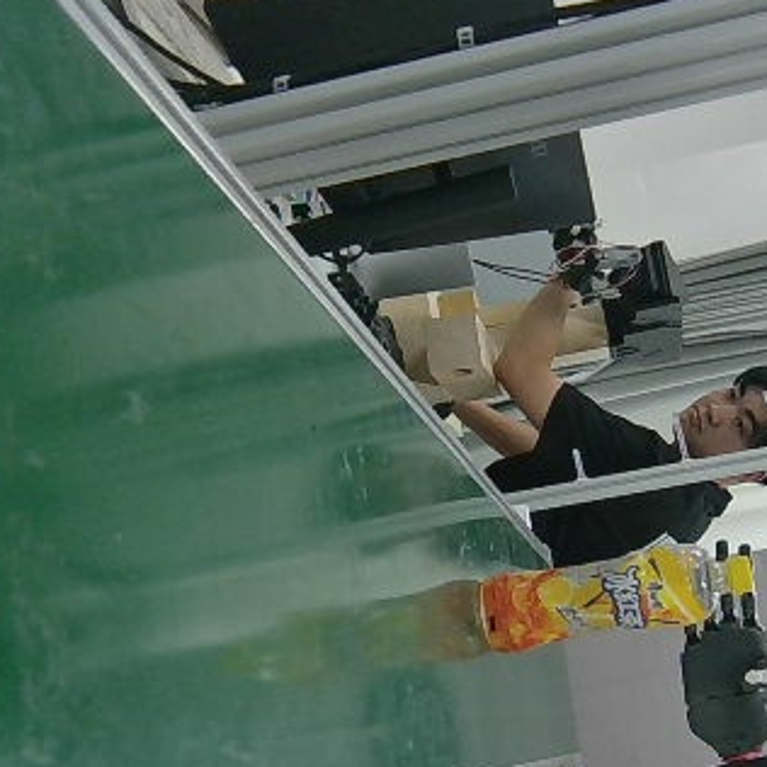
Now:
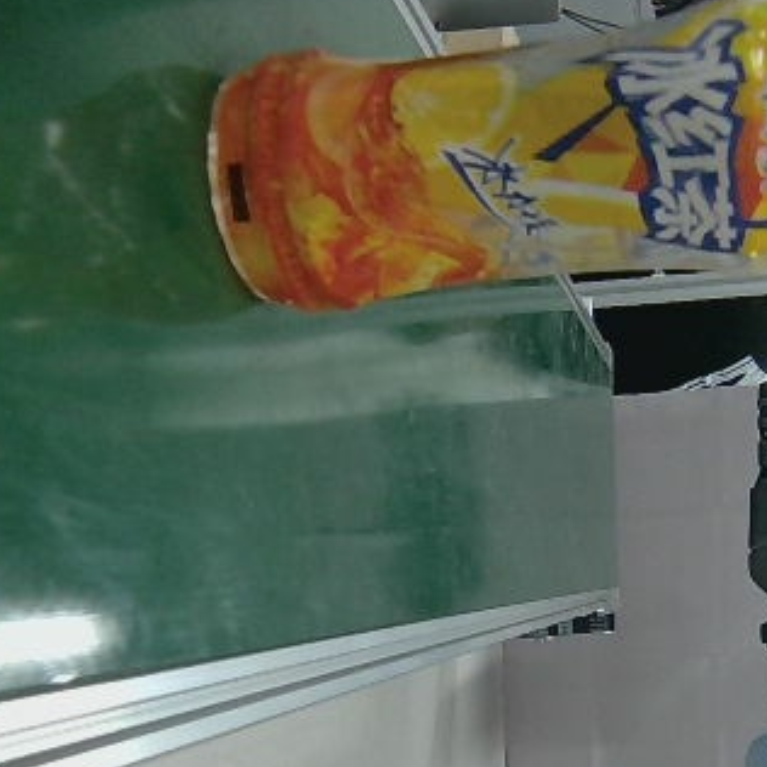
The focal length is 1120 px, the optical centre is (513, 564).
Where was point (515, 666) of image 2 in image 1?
out of view
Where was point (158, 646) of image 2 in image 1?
out of view
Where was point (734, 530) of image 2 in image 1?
[674, 690]
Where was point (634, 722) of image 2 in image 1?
out of view
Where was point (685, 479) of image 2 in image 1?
[626, 650]
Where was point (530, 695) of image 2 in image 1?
out of view
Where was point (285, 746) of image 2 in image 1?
out of view
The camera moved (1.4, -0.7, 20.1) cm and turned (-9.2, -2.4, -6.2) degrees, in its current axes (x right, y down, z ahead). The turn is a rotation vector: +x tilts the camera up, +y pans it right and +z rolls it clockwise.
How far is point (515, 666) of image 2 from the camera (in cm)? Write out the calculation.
Same point in image 1: out of view, so can't triangulate
Estimated depth ≈ 160.3 cm
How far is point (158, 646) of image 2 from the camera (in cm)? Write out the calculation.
Same point in image 1: out of view, so can't triangulate
Estimated depth ≈ 24.7 cm
